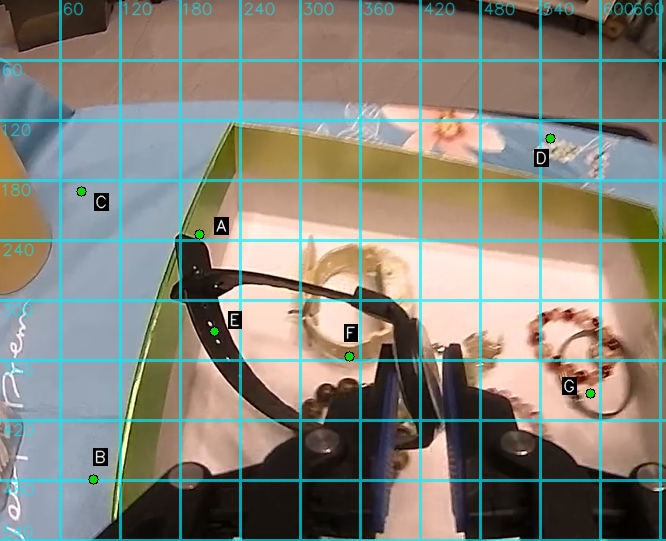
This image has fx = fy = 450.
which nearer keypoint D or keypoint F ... keypoint F
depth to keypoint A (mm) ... 206
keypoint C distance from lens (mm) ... 281
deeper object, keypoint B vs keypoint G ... keypoint G
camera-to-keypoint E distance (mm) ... 137
